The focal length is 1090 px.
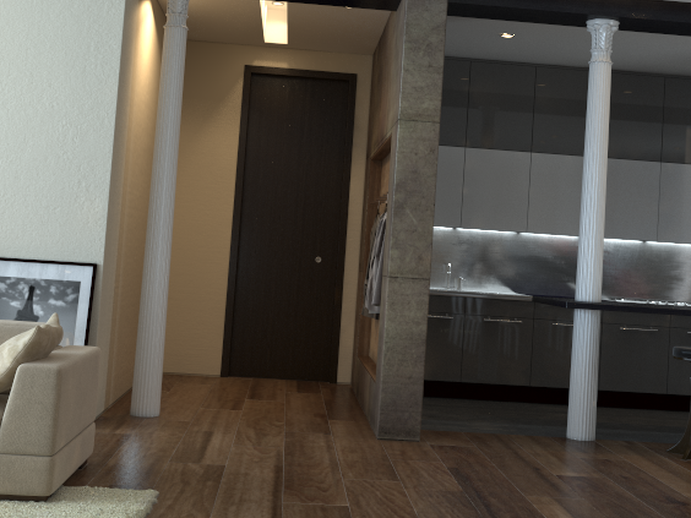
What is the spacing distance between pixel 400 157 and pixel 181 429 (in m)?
2.18

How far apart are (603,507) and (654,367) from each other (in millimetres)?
4252

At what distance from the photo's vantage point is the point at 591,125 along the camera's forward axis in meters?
7.44

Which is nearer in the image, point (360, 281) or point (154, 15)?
point (154, 15)

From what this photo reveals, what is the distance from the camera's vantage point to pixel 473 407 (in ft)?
28.9

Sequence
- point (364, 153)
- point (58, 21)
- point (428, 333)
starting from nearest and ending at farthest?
point (58, 21) < point (428, 333) < point (364, 153)

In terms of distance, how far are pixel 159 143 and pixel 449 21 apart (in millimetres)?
2498

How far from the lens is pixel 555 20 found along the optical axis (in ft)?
24.7

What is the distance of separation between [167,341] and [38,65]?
11.6ft

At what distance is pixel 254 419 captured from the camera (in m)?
7.43

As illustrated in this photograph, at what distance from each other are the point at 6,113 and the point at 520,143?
4.67m

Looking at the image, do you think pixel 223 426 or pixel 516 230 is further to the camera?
pixel 516 230

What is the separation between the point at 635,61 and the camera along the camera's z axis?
9.29 m

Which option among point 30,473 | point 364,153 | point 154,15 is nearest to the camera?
point 30,473

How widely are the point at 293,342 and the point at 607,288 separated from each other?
295 centimetres

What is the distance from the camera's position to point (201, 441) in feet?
21.2

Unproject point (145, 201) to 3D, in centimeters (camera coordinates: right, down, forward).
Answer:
(-156, -45, 850)

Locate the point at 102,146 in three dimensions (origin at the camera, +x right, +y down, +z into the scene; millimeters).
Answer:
(-1523, -709, 6831)

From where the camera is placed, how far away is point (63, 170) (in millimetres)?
6817

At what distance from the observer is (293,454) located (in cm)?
621

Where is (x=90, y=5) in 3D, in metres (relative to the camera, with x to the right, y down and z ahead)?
(-1.61, -1.60, 6.82)

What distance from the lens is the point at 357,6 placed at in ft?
24.8

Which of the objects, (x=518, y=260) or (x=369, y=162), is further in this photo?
(x=518, y=260)
